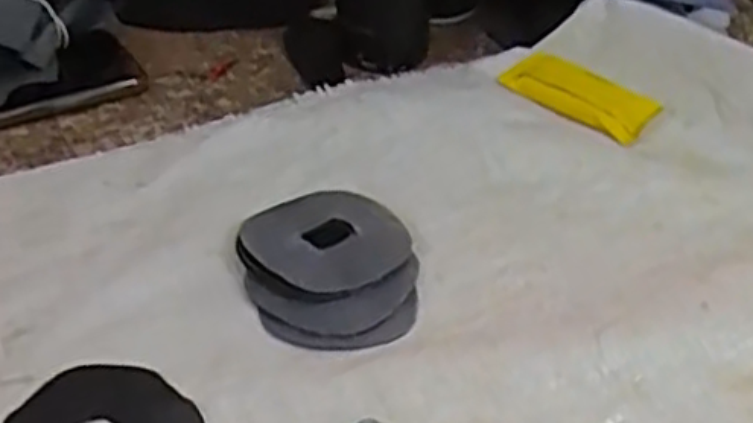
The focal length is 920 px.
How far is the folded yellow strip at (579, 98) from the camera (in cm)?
60.0
